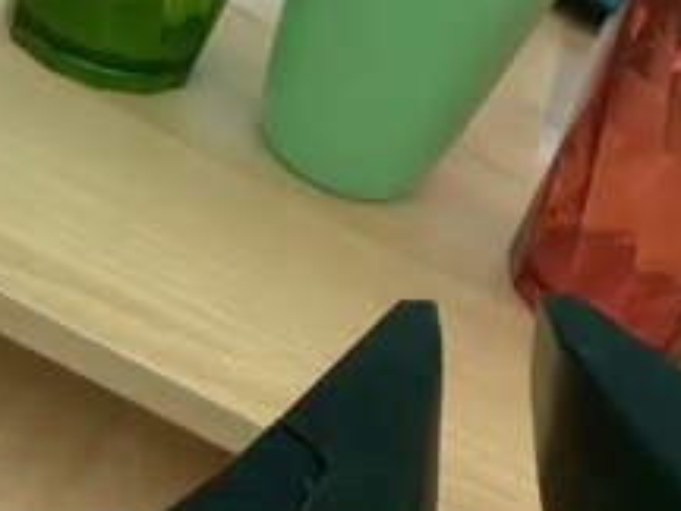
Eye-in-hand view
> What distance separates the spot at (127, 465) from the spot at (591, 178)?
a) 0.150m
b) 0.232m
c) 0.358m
a
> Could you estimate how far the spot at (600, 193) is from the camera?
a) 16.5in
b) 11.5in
b
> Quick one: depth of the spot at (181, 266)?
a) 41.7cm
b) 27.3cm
b
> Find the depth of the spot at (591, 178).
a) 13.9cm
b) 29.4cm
b
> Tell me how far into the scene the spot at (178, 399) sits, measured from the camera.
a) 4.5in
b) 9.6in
b
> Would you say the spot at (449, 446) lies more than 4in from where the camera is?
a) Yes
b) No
a
